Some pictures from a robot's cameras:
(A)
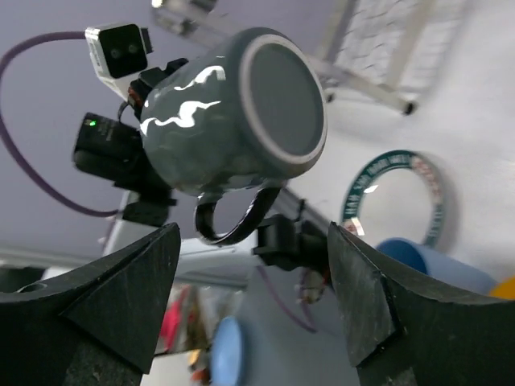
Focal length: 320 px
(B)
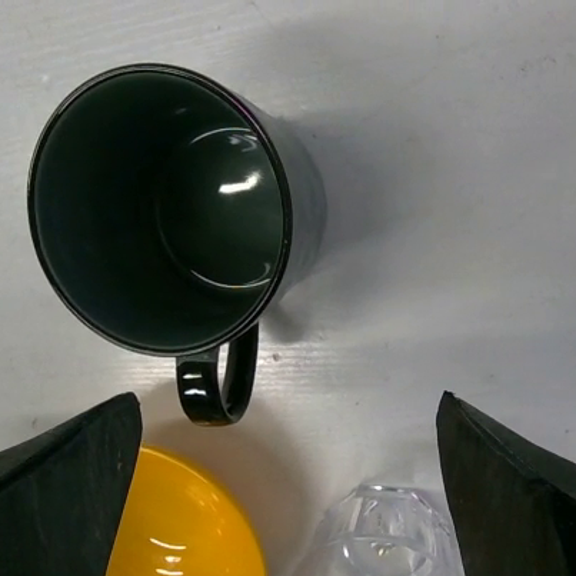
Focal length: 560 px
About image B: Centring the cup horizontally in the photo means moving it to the right.
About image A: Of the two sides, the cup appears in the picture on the right.
